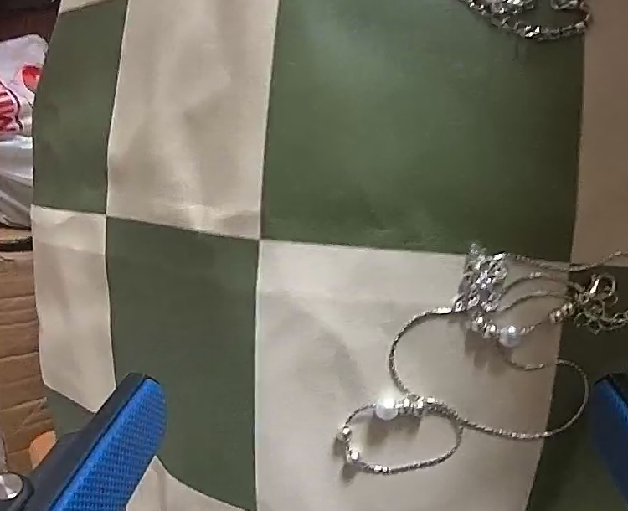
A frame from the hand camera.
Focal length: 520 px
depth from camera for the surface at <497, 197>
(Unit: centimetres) Its depth is about 11.2 cm.
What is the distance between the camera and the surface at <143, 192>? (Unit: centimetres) Maybe 15.2 cm.
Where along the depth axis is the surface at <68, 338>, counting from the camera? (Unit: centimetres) Depth: 19.0 cm.
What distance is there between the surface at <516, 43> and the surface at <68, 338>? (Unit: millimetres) ~189 mm
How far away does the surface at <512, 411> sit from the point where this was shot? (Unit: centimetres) About 11.8 cm from the camera.
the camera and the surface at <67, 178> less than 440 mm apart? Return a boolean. True
